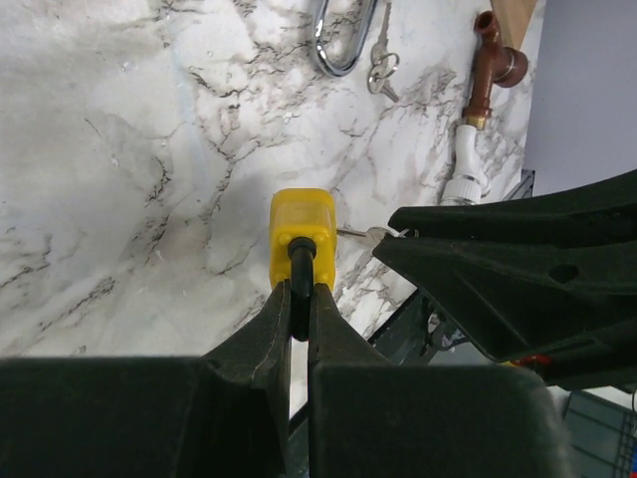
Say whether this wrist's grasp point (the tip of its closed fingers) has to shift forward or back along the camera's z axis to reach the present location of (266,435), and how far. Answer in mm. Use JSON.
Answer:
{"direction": "back", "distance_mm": 91}

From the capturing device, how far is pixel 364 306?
345mm

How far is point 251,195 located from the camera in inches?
8.41

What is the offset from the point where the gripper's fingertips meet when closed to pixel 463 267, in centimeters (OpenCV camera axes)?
(6.8, -0.9, 1.9)

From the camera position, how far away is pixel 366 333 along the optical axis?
14.21 inches

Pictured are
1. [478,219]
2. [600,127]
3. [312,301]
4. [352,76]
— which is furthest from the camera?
[600,127]

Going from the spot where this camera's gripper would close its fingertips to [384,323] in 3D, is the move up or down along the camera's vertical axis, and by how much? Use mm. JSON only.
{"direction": "down", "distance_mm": 62}

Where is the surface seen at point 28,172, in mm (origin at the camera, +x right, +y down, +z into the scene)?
(-102, -25, 134)

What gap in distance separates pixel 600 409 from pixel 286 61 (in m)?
2.703

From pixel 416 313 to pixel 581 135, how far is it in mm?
430

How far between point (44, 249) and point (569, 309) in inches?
8.03

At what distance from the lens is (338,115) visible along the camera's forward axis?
10.01 inches

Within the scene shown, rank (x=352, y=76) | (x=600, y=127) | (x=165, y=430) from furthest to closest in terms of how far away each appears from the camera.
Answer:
(x=600, y=127) → (x=352, y=76) → (x=165, y=430)

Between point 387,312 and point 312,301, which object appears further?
point 387,312

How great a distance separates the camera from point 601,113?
22.92 inches

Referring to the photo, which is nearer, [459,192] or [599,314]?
[599,314]

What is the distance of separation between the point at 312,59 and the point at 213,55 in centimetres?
6.8

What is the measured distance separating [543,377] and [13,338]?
0.717 feet

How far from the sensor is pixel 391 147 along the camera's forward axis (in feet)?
1.031

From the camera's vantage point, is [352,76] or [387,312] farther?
[387,312]

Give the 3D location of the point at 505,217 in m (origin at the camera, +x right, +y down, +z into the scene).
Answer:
(0.081, -0.012, 0.171)

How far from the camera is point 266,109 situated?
0.679 ft

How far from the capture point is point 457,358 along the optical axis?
0.591 meters

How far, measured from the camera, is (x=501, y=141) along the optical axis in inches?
20.99

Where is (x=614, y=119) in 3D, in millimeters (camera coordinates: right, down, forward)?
(439, -185, 577)

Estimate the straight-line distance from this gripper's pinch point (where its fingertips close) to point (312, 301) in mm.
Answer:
26

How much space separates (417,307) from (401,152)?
0.191 m
